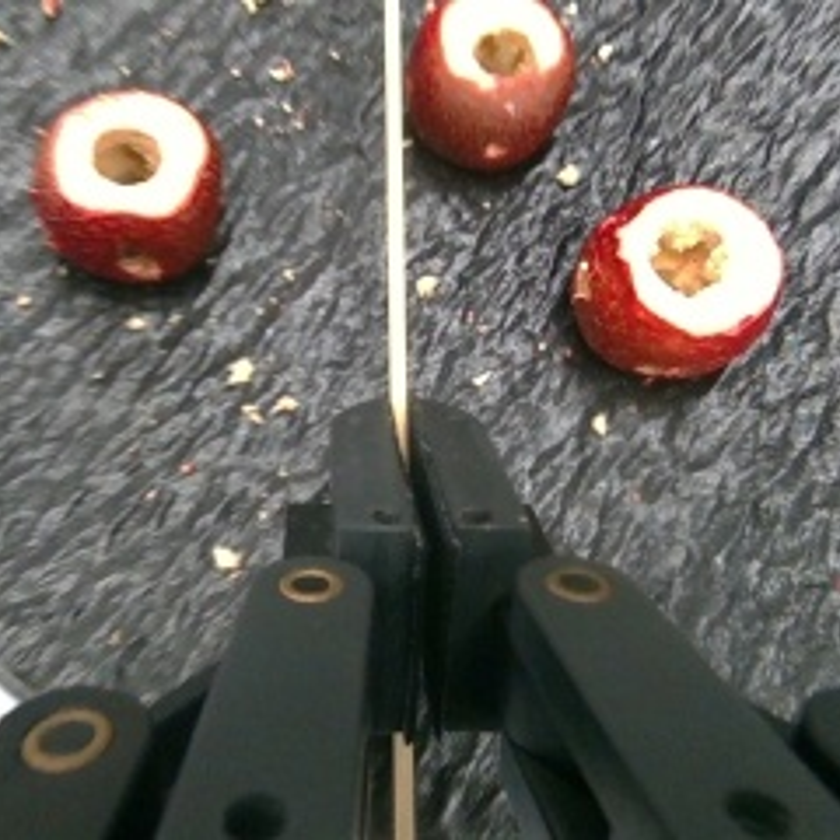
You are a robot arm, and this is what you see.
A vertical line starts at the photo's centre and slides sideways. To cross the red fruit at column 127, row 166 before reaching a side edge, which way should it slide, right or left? Left
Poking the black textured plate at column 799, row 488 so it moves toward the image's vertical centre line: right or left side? Right
